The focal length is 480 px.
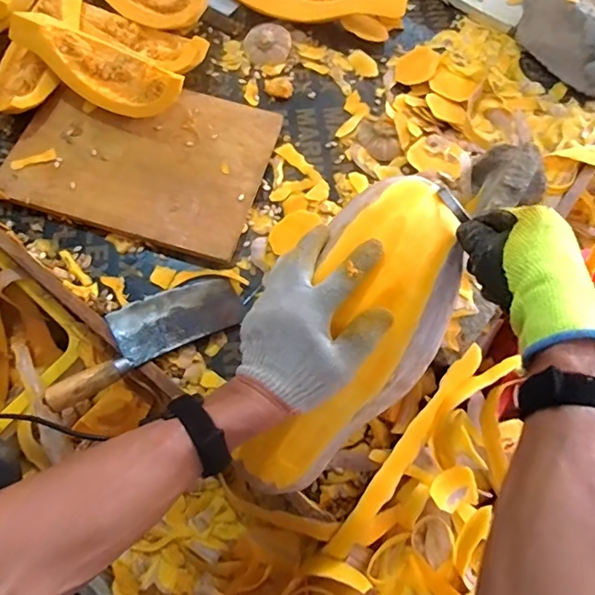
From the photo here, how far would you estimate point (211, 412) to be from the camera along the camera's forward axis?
1.308 feet

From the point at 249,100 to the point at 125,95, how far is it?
0.198 m

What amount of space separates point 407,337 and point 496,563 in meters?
0.210

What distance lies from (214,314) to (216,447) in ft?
0.943

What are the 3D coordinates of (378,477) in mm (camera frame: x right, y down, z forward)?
(92, 207, 565)

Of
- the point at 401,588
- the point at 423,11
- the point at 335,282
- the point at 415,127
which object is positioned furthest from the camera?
the point at 423,11

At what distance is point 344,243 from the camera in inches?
17.86

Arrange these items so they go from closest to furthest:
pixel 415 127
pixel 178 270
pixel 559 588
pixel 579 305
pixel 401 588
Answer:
pixel 559 588 < pixel 579 305 < pixel 401 588 < pixel 178 270 < pixel 415 127

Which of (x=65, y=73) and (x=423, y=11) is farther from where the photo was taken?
(x=423, y=11)

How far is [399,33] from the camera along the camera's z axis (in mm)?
898

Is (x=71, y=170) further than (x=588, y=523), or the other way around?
(x=71, y=170)

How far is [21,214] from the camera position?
2.316 ft

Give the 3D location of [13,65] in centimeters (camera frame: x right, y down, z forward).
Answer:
(-46.0, -37.6, 76.1)

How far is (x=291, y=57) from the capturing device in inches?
33.13

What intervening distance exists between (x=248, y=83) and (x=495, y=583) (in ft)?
2.562

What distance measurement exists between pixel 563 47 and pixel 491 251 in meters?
0.638

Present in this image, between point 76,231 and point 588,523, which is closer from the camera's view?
point 588,523

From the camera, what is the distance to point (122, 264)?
0.690 meters

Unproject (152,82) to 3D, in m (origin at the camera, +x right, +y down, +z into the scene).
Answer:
(-0.216, -0.319, 0.702)

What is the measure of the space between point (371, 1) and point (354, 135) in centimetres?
25.7

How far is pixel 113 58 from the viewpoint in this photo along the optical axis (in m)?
0.748

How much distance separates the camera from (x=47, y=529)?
310mm

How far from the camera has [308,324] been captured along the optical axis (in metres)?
0.423
